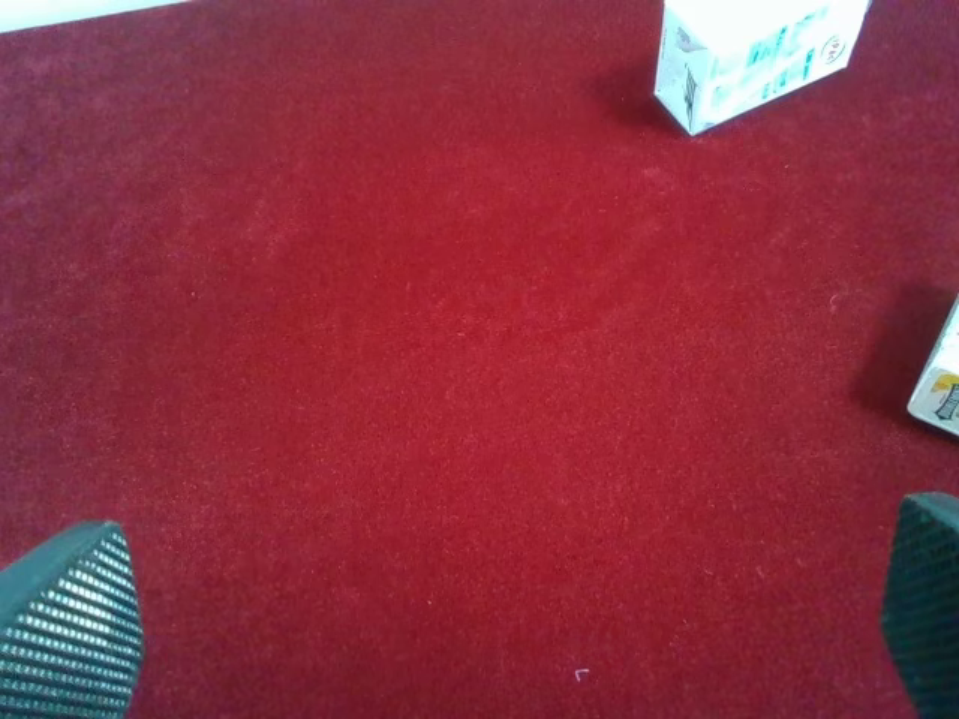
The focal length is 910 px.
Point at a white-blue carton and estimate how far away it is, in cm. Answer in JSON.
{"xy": [757, 54], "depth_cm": 48.6}
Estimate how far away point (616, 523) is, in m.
0.387
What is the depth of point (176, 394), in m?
0.438
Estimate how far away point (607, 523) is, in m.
0.387
